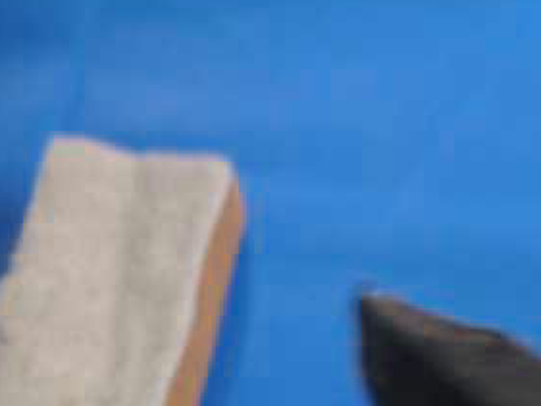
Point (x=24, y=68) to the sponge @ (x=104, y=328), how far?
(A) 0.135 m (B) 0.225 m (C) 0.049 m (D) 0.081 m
(A)
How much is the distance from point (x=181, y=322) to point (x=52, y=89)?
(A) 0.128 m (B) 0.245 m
(A)
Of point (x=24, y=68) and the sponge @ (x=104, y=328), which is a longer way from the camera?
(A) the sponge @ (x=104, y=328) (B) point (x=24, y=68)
(B)
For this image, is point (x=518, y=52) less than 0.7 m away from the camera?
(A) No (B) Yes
(B)
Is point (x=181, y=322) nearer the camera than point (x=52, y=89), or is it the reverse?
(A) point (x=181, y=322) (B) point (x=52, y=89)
(A)
